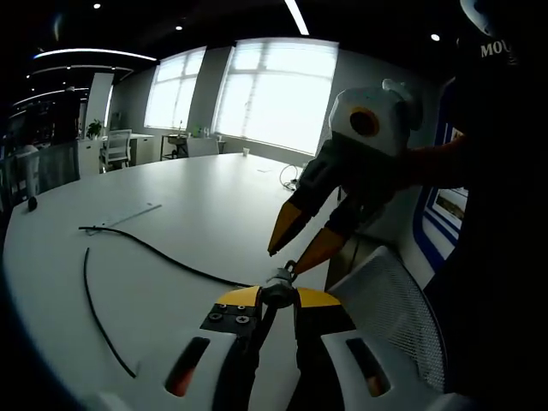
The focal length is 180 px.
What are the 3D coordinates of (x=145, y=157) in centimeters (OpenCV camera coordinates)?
(-254.7, -97.7, 274.9)

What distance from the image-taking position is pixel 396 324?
177 millimetres

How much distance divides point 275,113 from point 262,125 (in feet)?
0.888

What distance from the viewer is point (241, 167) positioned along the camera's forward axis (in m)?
1.389

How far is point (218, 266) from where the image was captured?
0.374 m

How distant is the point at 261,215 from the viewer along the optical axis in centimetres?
66.8

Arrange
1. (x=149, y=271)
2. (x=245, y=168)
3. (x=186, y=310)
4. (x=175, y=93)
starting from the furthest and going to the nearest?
(x=175, y=93) → (x=245, y=168) → (x=149, y=271) → (x=186, y=310)

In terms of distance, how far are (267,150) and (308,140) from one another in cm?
62.3

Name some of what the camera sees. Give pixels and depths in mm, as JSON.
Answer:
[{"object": "gland", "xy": [278, 287], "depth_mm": 105}]

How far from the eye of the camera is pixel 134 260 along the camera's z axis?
0.298 m

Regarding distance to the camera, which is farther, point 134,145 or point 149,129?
point 149,129

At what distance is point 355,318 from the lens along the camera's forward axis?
253 millimetres

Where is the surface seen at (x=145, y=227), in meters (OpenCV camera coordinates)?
(-0.375, 0.057, 0.414)

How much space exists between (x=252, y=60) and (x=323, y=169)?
318.9 centimetres

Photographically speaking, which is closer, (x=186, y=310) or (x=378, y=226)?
(x=186, y=310)

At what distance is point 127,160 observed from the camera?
2.286 m

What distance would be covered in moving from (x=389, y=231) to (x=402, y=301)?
243.6 cm

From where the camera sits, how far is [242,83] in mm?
2415
